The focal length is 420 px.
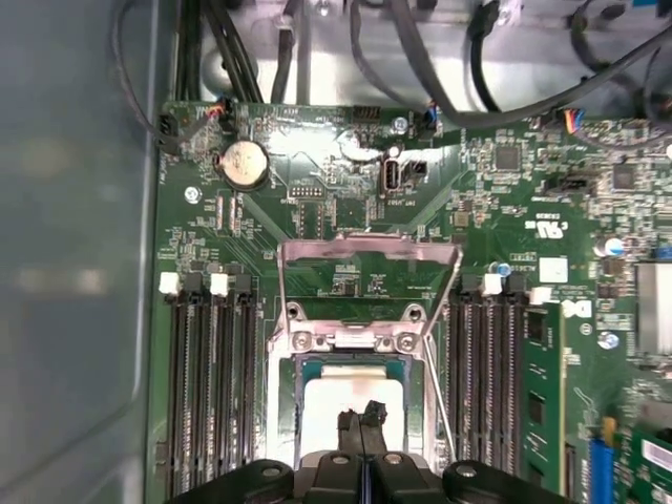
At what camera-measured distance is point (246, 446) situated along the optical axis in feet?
0.605

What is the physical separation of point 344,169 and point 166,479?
161 millimetres

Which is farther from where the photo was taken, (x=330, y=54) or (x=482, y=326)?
(x=330, y=54)

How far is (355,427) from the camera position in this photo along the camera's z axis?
0.148m

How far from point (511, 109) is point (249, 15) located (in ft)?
0.472

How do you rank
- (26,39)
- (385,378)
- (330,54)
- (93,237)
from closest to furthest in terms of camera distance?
(26,39) → (93,237) → (385,378) → (330,54)

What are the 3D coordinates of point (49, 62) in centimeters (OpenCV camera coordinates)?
(-8.0, -5.5, 11.6)

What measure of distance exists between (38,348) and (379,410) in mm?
116

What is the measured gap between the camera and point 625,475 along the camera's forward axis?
0.175m

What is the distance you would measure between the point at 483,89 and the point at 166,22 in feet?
0.516

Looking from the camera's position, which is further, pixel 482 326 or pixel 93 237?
pixel 482 326

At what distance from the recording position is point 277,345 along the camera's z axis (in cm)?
18.7

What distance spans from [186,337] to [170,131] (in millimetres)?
91

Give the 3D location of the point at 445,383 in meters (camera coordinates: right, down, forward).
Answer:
(0.051, 0.058, 0.190)

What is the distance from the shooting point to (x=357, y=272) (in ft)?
0.631

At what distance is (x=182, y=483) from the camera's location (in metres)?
0.182

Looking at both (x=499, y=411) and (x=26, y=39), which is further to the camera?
(x=499, y=411)

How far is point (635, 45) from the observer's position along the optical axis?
0.718ft

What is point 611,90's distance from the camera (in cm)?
21.4

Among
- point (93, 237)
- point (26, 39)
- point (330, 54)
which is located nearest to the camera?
point (26, 39)

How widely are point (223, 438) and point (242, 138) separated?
5.36 inches

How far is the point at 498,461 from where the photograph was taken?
18.7cm

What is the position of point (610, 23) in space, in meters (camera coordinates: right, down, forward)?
(0.147, -0.125, 0.220)
